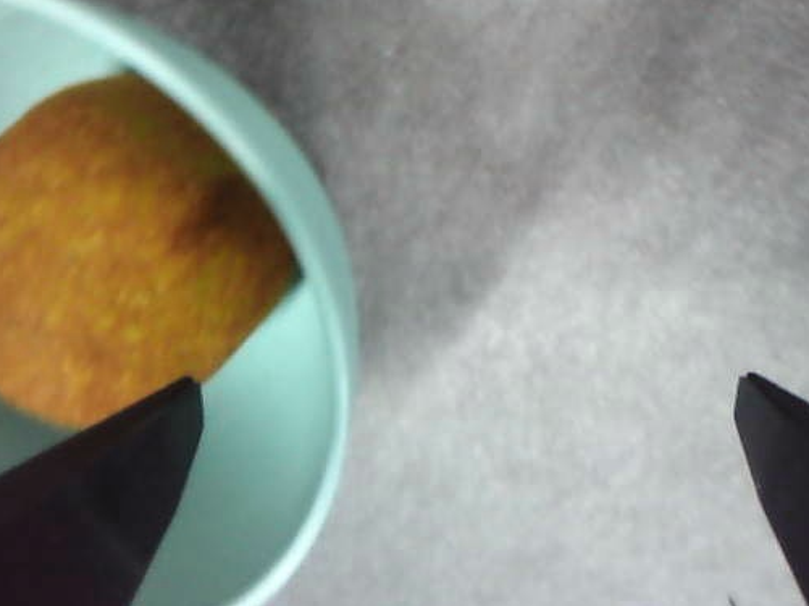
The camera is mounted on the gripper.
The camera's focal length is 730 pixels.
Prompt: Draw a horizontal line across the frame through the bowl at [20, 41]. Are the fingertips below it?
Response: Yes.

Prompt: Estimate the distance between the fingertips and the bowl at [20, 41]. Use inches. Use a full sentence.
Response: The bowl at [20, 41] sits 4.4 inches from the gripper's fingertips.

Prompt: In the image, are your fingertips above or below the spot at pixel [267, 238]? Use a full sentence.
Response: In the image, the fingertips are below the spot at pixel [267, 238].

